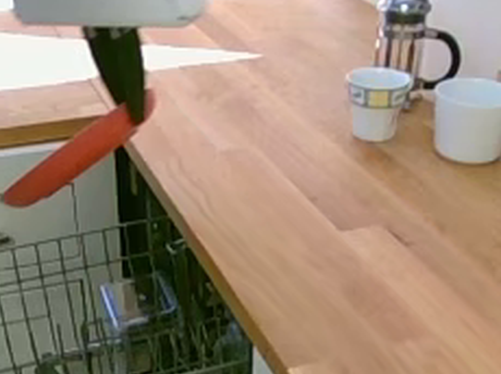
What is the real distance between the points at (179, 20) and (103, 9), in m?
0.080
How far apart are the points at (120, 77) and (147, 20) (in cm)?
7.6
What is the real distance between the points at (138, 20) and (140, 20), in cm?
0.2
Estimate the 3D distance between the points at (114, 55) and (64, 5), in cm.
6.1
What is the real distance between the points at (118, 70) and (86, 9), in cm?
6.0
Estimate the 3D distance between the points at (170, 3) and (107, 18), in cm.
7.3
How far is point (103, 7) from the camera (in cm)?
72.5
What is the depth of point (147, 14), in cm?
70.3
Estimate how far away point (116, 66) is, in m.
0.765
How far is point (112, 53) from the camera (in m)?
0.759
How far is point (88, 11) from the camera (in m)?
0.737
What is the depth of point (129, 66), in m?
0.756
